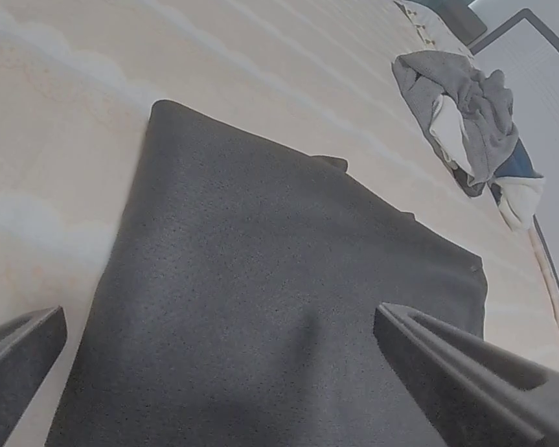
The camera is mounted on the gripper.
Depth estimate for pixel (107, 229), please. around 11 centimetres
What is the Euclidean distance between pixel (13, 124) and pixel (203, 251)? around 8 centimetres
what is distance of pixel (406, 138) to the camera around 39 centimetres
